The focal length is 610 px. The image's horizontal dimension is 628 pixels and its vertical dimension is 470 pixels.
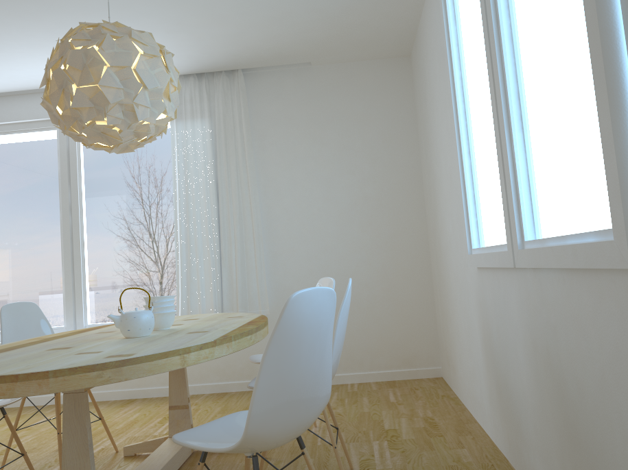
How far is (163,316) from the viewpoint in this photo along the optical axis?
113 inches

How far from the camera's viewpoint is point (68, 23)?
13.1 ft

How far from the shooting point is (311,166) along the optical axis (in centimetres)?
515

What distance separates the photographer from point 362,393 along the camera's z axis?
4.60m

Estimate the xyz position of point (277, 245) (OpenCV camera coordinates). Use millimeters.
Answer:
(-307, 88, 5135)

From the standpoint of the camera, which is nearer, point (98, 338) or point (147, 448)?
point (98, 338)

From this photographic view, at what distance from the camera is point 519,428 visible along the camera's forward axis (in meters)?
2.60

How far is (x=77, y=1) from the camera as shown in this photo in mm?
3678

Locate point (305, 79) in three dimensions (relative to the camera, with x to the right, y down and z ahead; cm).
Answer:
(-7, -134, 519)

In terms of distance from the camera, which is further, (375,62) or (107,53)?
(375,62)

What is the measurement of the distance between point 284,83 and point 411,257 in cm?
184

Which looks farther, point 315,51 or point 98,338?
point 315,51

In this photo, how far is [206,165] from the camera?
5133 mm

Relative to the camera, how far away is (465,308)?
3609 mm

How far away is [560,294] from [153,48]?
2051 millimetres

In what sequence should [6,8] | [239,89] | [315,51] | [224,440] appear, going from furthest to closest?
1. [239,89]
2. [315,51]
3. [6,8]
4. [224,440]

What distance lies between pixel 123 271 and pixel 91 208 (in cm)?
63

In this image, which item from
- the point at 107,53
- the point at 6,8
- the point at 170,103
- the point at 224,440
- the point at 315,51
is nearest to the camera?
the point at 224,440

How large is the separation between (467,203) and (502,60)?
3.35 feet

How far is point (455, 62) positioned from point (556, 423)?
188 centimetres

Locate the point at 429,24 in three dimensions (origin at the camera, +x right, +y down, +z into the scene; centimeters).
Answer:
(77, -140, 397)

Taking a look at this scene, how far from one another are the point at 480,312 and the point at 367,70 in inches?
107

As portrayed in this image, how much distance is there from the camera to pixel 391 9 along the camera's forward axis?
13.6 feet
